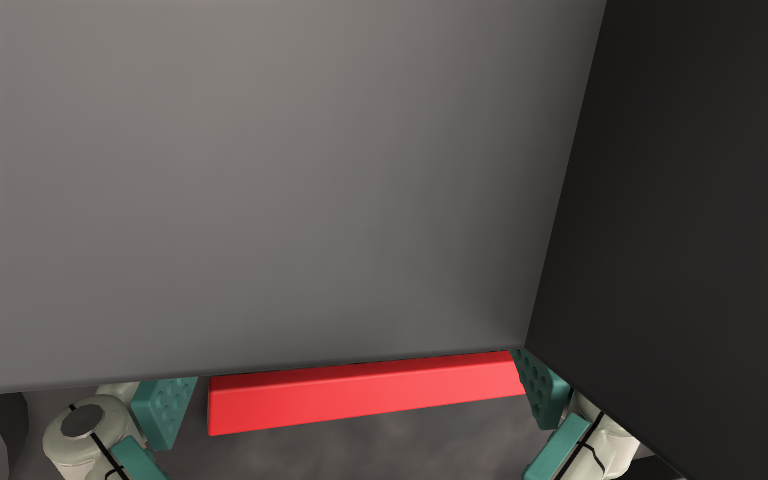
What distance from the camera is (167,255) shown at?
53 mm

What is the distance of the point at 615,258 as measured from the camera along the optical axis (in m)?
0.062

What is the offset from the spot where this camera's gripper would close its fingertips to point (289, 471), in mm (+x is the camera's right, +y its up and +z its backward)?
(-51, -129, -178)

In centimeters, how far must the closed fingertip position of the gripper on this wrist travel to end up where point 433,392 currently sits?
20.2

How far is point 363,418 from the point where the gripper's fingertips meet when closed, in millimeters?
211

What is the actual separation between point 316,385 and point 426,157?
0.229 metres

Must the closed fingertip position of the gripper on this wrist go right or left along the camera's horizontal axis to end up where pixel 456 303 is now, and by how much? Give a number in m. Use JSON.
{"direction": "right", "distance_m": 0.018}

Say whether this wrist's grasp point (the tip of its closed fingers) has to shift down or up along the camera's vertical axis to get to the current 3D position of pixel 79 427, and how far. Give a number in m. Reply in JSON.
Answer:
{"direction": "down", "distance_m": 0.017}

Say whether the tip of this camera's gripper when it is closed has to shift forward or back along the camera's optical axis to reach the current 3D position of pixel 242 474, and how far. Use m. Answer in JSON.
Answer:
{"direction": "forward", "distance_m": 0.166}

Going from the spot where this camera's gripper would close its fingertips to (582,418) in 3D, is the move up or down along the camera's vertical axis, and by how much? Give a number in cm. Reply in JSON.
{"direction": "down", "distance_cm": 1.7}

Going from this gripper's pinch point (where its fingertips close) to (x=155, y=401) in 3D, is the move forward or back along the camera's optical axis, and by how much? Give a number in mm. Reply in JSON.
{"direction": "back", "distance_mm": 31}

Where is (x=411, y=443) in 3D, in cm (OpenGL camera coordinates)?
(1.9, -13.9, -32.7)

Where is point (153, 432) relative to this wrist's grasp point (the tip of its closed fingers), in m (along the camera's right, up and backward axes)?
(-0.036, -0.022, 0.029)

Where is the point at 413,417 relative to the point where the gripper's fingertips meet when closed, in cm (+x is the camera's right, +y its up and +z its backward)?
(2.7, -10.4, -20.2)

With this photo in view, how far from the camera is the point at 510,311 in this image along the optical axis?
7.4 cm

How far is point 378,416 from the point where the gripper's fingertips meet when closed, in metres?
0.215

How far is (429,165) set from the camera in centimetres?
6.2

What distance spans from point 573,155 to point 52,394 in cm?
26.2

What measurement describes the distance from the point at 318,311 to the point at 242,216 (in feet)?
0.052

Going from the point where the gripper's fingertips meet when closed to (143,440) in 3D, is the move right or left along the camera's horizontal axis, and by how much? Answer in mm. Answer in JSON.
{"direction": "left", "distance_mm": 41}
